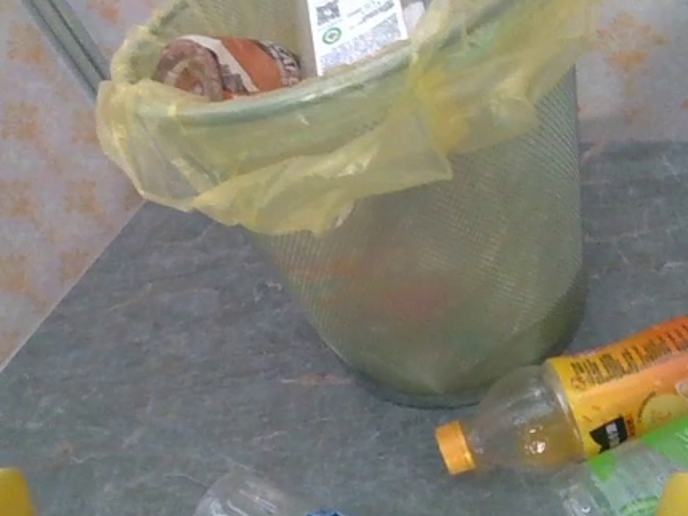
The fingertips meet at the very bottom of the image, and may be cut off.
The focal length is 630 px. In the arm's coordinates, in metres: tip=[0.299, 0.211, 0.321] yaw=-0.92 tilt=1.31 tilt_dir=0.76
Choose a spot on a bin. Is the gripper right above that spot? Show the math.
Bin: at (465, 271)
Going straight down, the gripper lands: below the picture
Error right in the picture ≈ 0.010 m
Error up in the picture ≈ 0.208 m
Picture right, in the arm's axes = (cos(yaw), sin(yaw)) = (cos(-0.92), sin(-0.92)) = (0.606, -0.796)
Picture up, in the arm's axes = (-sin(yaw), cos(yaw)) = (0.796, 0.606)
Move = error right · picture right + error up · picture up = 0.010 · (0.606, -0.796) + 0.208 · (0.796, 0.606) = (0.172, 0.118) m
Target = tip + move = (0.299, 0.211) + (0.172, 0.118) = (0.471, 0.329) m
Distance to move = √(0.172² + 0.118²) = 0.209 m
Lined up (within 0.02 m)? 0.209 ≥ 0.02, so no
